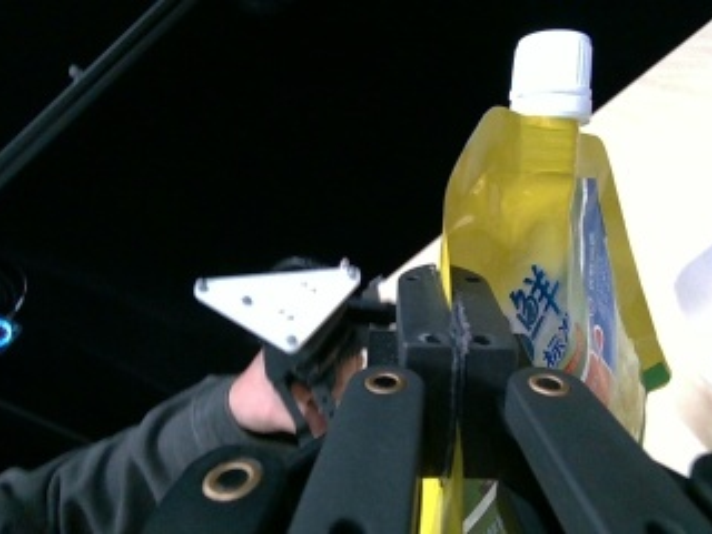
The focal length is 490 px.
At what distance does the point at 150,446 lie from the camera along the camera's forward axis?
438mm

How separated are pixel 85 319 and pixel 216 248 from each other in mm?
353

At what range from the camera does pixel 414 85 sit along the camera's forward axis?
101.2 centimetres

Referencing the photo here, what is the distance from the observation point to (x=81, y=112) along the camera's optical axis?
35.09 inches

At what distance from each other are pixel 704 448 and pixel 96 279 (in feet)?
3.799

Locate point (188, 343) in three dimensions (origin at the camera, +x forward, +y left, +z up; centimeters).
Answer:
(124.3, 41.9, -19.3)

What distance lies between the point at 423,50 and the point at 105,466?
2.938ft

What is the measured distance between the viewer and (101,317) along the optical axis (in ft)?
3.829

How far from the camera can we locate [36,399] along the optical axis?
4.050 ft

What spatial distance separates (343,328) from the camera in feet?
1.059

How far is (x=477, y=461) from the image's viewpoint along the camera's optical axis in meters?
0.078

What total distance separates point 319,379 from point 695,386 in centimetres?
23.9

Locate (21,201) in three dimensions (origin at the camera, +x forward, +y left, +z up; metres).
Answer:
(0.989, 0.654, 0.129)

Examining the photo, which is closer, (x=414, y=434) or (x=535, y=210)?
(x=414, y=434)

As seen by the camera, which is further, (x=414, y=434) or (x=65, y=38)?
(x=65, y=38)

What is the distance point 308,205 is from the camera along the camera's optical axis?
1113mm
